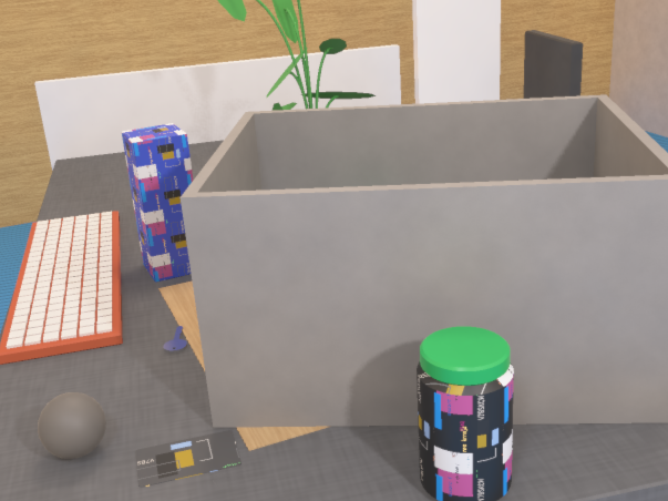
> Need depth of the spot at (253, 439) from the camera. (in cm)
about 73.0 cm
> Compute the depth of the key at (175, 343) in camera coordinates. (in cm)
about 90.0 cm
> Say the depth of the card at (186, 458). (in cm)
about 71.2 cm
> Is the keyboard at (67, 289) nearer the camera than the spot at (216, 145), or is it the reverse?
the keyboard at (67, 289)
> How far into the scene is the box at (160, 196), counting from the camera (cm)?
about 103.1 cm
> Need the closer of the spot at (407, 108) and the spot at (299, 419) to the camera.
the spot at (299, 419)
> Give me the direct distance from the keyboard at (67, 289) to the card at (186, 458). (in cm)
about 39.1 cm
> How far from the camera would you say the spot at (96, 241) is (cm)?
about 117.1 cm
